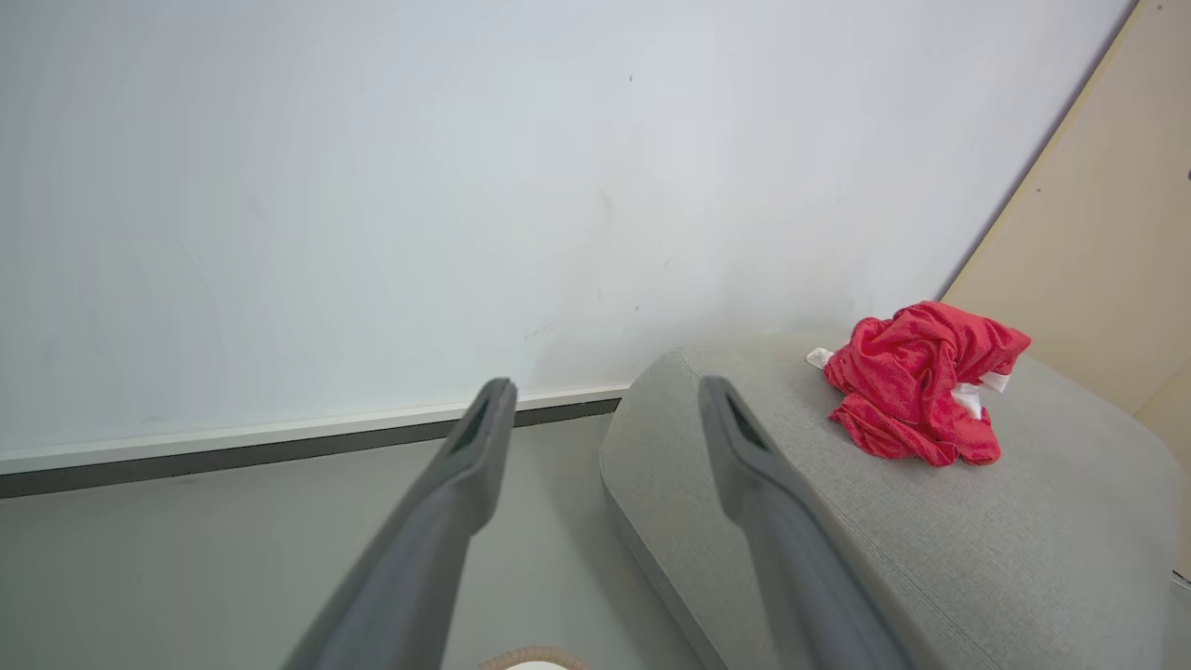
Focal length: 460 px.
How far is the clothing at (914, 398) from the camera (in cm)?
46.0
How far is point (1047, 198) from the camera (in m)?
1.127
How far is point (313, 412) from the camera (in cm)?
63.7
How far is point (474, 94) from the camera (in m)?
0.509
